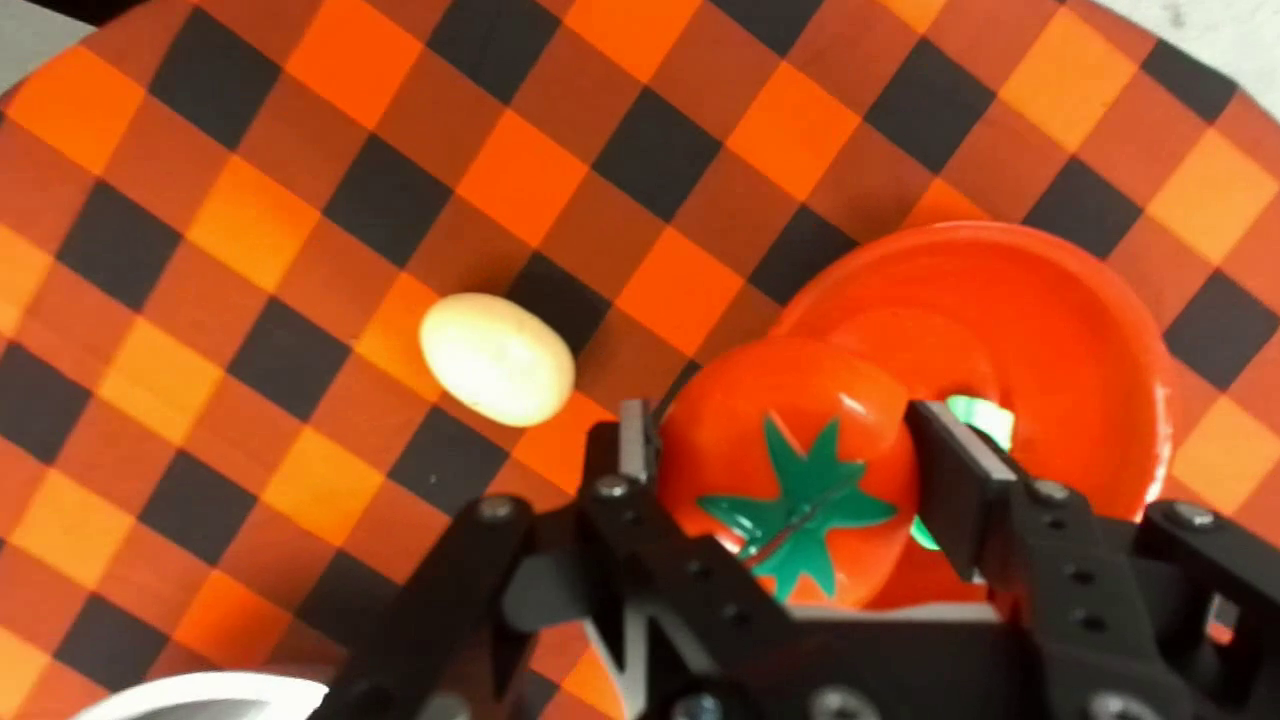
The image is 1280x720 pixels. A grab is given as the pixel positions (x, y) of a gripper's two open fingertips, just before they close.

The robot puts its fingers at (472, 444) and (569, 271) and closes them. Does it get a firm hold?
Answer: Yes

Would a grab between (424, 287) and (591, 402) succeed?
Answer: Yes

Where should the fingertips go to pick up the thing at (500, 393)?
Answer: [[463, 412], [549, 287]]

